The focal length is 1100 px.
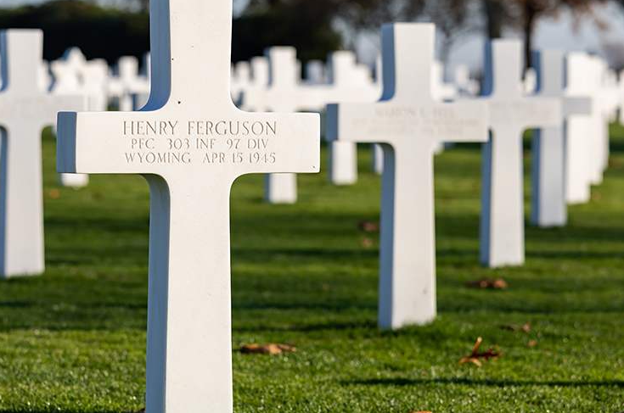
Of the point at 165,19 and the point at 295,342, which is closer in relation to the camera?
the point at 165,19

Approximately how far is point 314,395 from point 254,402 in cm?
31

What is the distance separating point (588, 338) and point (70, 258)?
4.66 meters

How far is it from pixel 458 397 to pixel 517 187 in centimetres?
418

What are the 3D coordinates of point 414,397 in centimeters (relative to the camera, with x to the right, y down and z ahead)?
(50, 93, 533)

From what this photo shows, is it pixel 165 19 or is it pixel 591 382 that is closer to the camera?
pixel 165 19

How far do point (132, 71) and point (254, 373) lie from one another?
16791 millimetres

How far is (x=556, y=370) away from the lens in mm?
5889

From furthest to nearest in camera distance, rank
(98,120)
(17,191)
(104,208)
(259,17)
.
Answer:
(259,17) > (104,208) > (17,191) > (98,120)

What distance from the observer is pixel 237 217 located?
40.0ft

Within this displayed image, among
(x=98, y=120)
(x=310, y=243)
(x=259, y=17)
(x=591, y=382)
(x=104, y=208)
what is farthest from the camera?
(x=259, y=17)

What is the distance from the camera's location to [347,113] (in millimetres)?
6678

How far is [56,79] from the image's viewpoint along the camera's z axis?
15.6m

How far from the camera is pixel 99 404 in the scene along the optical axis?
5.06 m

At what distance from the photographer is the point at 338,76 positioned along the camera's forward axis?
15463mm

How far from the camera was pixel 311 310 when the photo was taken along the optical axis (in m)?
7.44

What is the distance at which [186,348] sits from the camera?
160 inches

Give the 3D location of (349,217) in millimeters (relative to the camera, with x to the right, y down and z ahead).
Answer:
(419, 124, 12376)

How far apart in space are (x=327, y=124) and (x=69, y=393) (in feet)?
7.71

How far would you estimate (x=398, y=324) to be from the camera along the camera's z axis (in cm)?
686

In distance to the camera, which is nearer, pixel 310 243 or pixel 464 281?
pixel 464 281

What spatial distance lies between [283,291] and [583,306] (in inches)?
84.6

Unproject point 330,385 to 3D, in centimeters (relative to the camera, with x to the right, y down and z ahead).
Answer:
(9, 90, 554)
